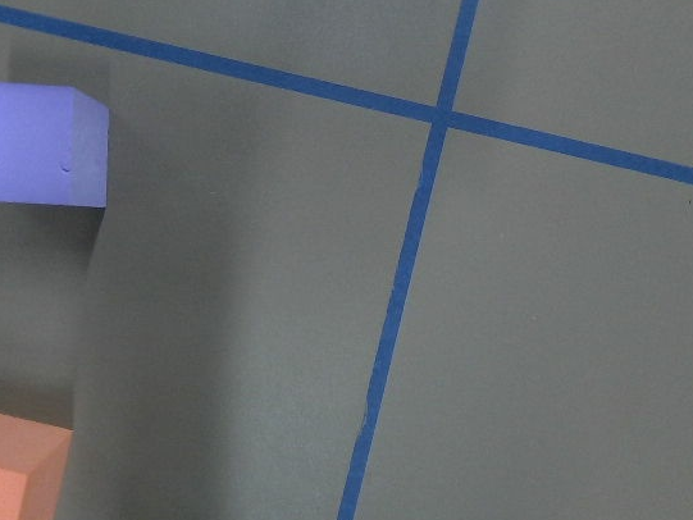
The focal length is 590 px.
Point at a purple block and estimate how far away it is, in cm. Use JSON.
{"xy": [30, 142], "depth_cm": 30.0}
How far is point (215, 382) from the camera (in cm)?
36.8
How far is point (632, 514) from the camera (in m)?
0.376
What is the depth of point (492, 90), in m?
0.363
